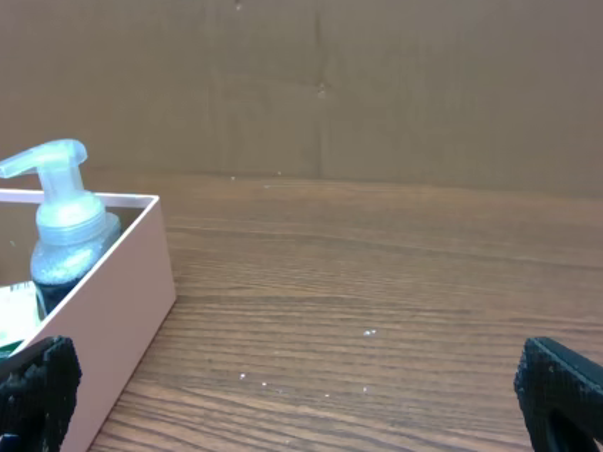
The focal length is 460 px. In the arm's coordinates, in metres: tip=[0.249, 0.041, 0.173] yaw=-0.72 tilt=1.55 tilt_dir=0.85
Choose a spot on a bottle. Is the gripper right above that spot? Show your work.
Bottle: at (74, 223)
Going straight down, the gripper lands: below the picture
Error right in the picture ≈ -0.143 m
Error up in the picture ≈ 0.189 m
Picture right, in the arm's axes = (cos(yaw), sin(yaw)) = (cos(-0.72), sin(-0.72)) = (0.752, -0.659)
Picture up, in the arm's axes = (-sin(yaw), cos(yaw)) = (0.659, 0.752)
Move = error right × picture right + error up × picture up = -0.143 × (0.752, -0.659) + 0.189 × (0.659, 0.752) = (0.017, 0.236) m
New position = tip + move = (0.249, 0.041) + (0.017, 0.236) = (0.266, 0.277) m
Distance to move = √(0.017² + 0.236²) = 0.237 m
Lined up (within 0.02 m)? 0.237 ≥ 0.02, so no
